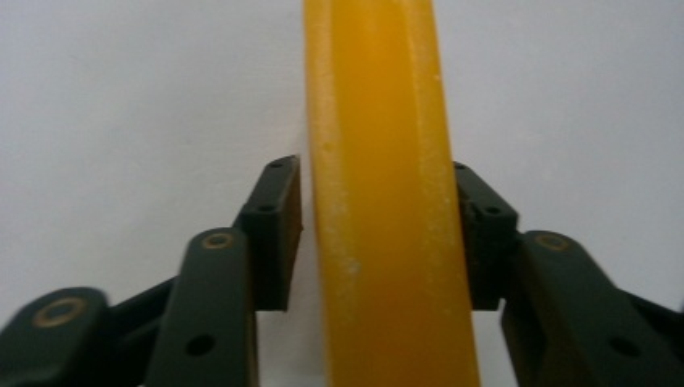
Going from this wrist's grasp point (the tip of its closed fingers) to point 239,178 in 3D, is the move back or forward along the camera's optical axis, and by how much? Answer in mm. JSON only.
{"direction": "forward", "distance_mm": 29}

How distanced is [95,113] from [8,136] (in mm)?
32

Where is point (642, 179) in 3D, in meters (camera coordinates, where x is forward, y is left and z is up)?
(0.151, -0.131, 0.006)

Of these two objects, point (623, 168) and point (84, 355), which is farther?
point (623, 168)

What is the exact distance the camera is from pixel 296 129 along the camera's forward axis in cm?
14.1

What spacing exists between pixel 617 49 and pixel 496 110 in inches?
2.64

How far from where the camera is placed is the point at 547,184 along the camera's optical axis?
147mm

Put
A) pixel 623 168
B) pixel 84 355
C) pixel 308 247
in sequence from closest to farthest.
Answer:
pixel 84 355 < pixel 308 247 < pixel 623 168

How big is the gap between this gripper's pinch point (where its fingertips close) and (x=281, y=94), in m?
0.058

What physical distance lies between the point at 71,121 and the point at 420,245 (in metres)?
0.141

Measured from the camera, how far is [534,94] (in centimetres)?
15.2

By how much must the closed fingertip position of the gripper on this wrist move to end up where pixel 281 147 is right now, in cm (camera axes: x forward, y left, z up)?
(3.2, 2.9, 1.4)

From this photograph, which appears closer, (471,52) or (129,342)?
(129,342)

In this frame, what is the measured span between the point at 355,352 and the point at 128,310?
1.76 inches

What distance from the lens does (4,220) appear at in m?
0.128

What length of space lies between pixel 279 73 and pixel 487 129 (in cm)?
9.0

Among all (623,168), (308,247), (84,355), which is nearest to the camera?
(84,355)

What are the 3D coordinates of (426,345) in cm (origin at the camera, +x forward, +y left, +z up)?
(7.2, -1.8, -3.2)

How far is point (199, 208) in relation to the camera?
5.28 inches

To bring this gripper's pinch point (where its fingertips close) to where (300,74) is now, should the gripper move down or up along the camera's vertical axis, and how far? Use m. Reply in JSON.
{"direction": "up", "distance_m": 0.044}

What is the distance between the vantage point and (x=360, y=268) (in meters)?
0.076

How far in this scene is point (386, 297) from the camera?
74 millimetres

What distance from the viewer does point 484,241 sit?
0.254 ft

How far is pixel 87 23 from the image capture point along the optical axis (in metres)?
0.140

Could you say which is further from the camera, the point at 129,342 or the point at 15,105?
the point at 15,105

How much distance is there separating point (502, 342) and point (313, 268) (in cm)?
8.0

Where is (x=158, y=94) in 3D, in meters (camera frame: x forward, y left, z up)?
(0.139, 0.073, 0.040)
